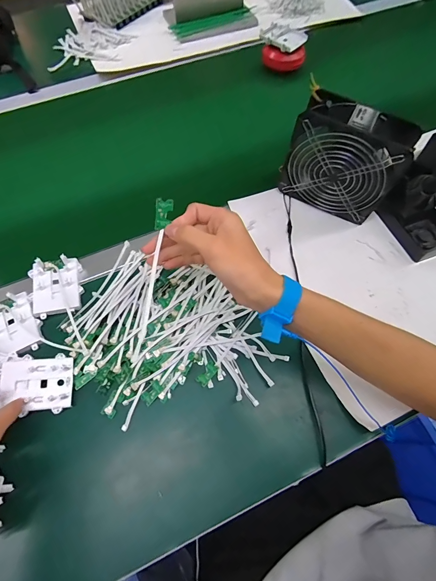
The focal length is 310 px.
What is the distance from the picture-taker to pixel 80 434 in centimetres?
37.3

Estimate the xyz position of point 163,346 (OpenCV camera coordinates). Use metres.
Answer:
(-0.069, 0.071, 0.393)

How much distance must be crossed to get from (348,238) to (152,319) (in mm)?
330

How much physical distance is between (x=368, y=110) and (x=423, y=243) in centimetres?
21.3

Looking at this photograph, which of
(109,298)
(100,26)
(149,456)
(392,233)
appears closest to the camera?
(149,456)

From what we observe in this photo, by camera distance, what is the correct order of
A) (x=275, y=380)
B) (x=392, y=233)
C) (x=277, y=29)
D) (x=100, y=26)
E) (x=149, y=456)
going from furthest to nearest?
(x=100, y=26), (x=277, y=29), (x=392, y=233), (x=275, y=380), (x=149, y=456)

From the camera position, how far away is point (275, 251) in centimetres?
47.4

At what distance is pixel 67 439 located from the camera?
0.373m

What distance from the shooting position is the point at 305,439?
37.0 cm

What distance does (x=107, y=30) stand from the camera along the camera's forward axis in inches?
27.88

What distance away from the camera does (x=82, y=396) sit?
1.261ft

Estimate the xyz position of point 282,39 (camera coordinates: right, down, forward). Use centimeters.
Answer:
(13.1, -51.4, 63.2)

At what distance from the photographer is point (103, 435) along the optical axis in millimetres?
373

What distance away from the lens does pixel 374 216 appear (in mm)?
513

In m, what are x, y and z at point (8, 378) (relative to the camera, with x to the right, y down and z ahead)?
(-0.253, 0.106, 0.372)

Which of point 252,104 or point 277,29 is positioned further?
point 252,104

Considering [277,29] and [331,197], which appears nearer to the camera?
[331,197]

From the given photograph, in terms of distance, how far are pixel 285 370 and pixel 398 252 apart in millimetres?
259

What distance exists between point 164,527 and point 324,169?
1.592 feet

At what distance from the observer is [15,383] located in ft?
1.222

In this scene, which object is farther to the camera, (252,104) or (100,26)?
(252,104)

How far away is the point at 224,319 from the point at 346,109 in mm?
321

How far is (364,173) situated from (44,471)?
54.6 centimetres
